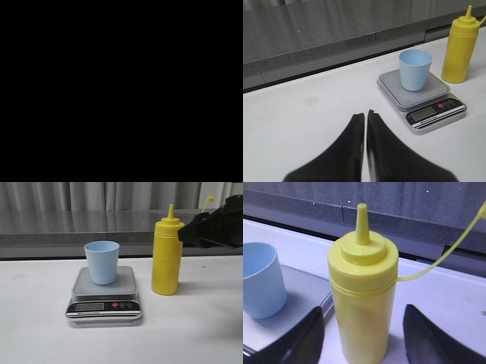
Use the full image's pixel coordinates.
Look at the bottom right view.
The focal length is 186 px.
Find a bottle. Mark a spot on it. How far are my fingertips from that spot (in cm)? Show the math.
Where the fingertips would meet: pixel (367, 319), depth ~ 11.7 cm
Bottle: pixel (362, 296), depth ~ 15.7 cm
Forward = object depth - fingertip depth = 15.7 - 11.7 = 4.0 cm
Right of the fingertips ~ -0.3 cm
Down from the fingertips ~ -0.9 cm
Total distance = sqrt(forward**2 + right**2 + down**2) = sqrt(4.0**2 + (-0.3)**2 + (-0.9)**2) = 4.1 cm
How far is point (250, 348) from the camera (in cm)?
23.2
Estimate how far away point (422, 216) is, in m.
0.365
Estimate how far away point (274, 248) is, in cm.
23.6
